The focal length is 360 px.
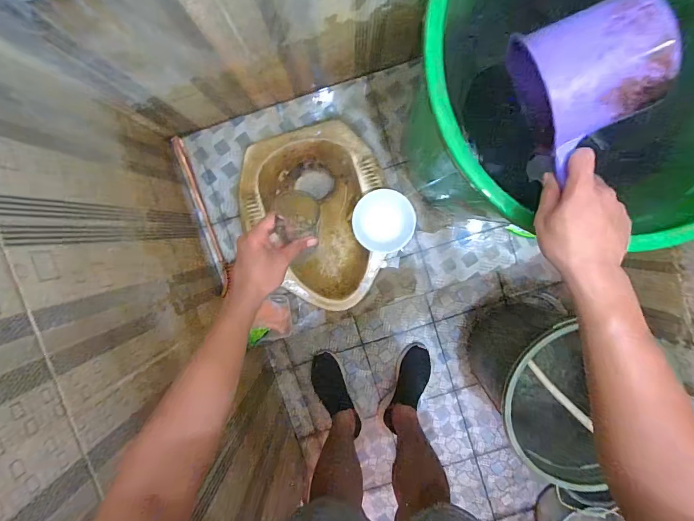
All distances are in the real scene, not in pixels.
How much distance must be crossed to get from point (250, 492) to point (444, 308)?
0.758 meters

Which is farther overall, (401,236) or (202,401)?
(401,236)

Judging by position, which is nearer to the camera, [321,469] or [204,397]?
[204,397]

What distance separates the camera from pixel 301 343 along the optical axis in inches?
47.68

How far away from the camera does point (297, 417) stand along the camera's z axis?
1230mm

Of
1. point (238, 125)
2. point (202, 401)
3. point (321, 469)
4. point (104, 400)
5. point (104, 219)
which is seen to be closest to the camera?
point (202, 401)

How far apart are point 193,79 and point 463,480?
4.680 ft

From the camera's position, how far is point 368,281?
97.7cm

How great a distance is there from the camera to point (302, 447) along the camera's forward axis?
122.7 centimetres

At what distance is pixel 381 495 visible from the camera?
1226 mm

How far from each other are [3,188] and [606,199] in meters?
0.687

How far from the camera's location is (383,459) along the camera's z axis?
1.222 m

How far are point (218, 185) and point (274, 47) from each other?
42.2 centimetres

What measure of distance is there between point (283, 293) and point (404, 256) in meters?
0.351

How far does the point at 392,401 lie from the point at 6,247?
1.062m

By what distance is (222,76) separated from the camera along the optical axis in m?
0.756

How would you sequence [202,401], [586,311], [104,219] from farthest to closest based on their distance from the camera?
1. [104,219]
2. [202,401]
3. [586,311]

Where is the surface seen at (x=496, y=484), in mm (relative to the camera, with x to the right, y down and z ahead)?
(516, 771, 1241)

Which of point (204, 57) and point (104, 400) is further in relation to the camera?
point (204, 57)

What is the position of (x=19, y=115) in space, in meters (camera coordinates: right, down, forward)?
(-0.470, -0.208, 0.517)

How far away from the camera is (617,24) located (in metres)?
0.337

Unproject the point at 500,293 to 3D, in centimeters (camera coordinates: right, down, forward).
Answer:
(50.4, 10.8, 118.2)

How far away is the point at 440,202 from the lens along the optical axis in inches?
39.25
